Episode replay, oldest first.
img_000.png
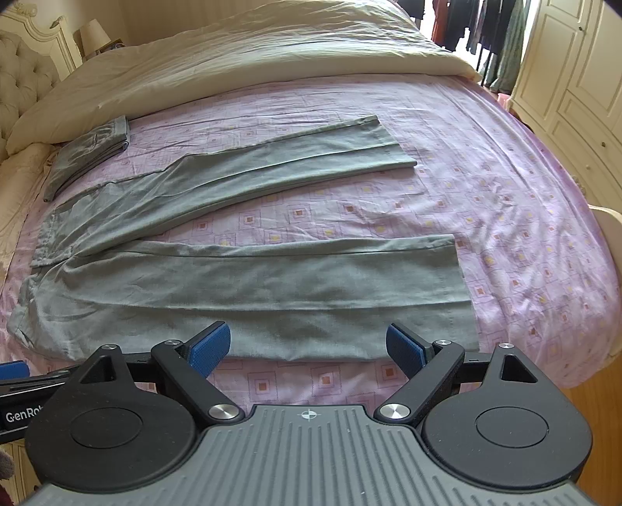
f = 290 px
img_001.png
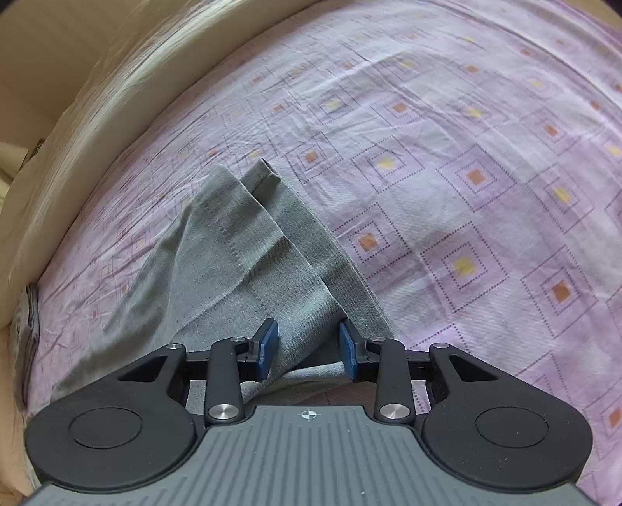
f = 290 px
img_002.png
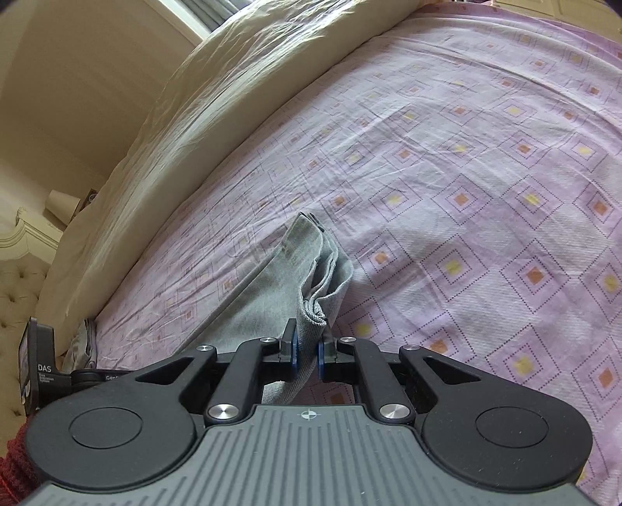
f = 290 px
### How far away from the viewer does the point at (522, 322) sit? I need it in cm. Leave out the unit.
13.6

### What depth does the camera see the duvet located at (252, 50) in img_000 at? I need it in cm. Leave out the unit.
78.0

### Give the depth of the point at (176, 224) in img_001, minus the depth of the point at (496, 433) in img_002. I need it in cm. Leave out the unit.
19.5

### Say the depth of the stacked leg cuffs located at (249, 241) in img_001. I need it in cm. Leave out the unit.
17.4

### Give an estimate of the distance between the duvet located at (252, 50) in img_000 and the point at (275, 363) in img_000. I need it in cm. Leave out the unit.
95.2

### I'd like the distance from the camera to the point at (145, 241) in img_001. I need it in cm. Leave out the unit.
27.6

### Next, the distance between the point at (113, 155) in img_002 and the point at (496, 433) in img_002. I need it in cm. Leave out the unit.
258.5

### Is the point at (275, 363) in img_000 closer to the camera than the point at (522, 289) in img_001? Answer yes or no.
No

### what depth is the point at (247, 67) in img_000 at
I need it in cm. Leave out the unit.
70.1

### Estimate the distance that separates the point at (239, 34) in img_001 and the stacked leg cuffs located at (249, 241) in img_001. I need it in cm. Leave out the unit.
37.6

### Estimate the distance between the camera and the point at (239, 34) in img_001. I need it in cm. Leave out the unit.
33.5

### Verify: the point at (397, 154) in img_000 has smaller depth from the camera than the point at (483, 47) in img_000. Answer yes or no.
Yes

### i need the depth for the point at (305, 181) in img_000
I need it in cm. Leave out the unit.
47.8

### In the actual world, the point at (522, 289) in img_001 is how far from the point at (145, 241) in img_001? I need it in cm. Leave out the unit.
32.8

